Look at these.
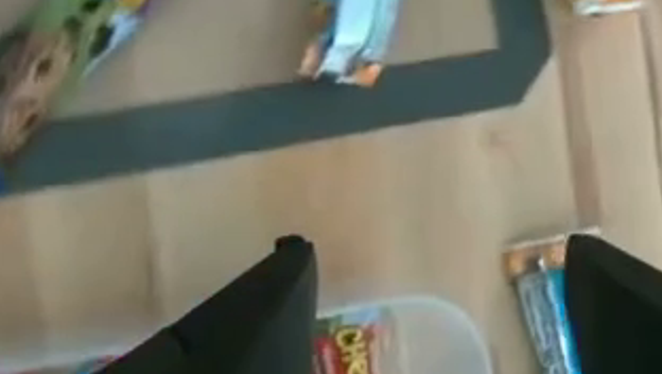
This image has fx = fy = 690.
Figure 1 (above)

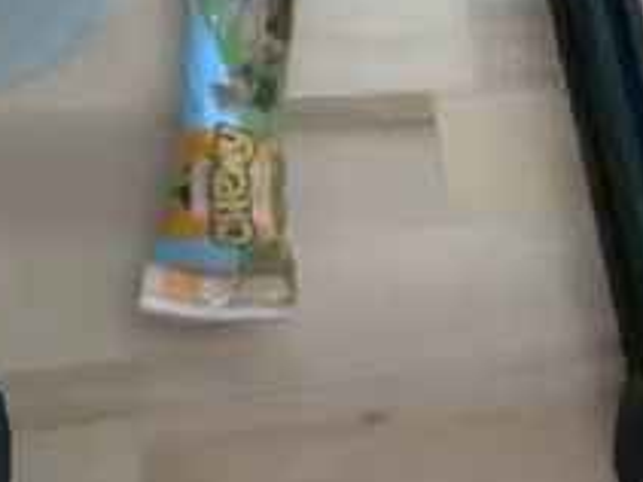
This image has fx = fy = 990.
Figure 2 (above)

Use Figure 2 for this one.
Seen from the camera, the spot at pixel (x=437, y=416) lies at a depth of 29.1 centimetres.
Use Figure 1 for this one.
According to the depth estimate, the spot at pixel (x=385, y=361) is 29.1 centimetres from the camera.
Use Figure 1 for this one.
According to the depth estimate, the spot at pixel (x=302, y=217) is 28.5 centimetres from the camera.
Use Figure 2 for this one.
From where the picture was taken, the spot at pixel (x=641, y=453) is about 10.5 centimetres away.
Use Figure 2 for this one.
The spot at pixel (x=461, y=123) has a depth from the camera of 31.9 centimetres.
